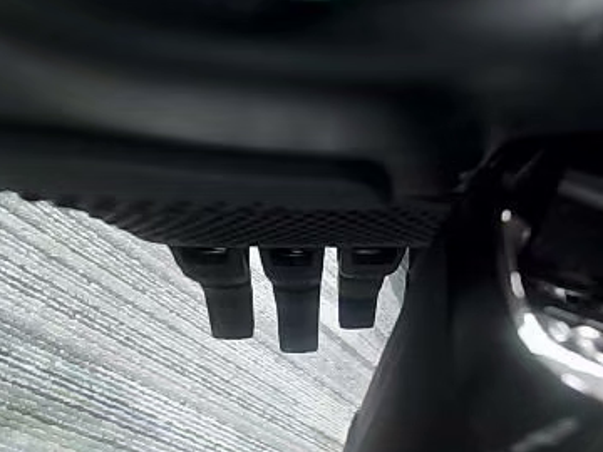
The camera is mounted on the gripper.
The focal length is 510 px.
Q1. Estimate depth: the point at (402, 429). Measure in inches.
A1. 2.7 inches or so.

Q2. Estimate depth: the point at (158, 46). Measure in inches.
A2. 2.0 inches or so.

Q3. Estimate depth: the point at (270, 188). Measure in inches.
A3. 2.7 inches or so.

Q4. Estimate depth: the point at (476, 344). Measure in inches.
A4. 2.3 inches or so.

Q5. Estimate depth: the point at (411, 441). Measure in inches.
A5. 2.6 inches or so.

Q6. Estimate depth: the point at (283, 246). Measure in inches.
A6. 3.5 inches or so.

